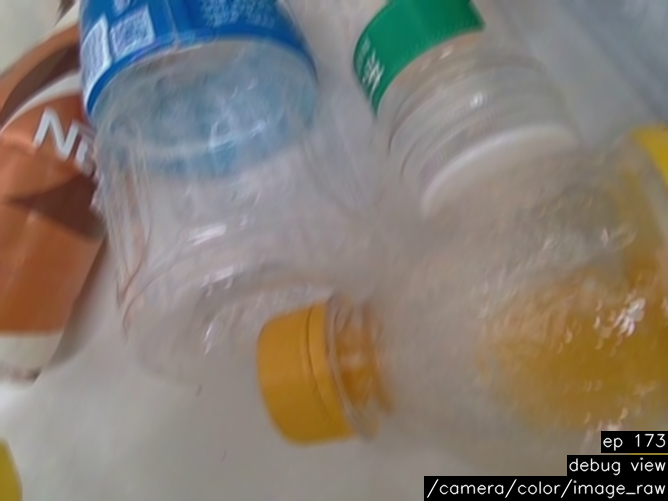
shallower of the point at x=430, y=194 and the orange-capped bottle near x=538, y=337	the orange-capped bottle near x=538, y=337
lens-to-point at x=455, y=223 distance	0.123 m
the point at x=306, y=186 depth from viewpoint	0.158 m
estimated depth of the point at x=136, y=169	0.151 m
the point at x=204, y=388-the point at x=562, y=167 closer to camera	the point at x=562, y=167
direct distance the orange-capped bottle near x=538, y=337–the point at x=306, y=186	0.078 m
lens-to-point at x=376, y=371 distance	0.116 m
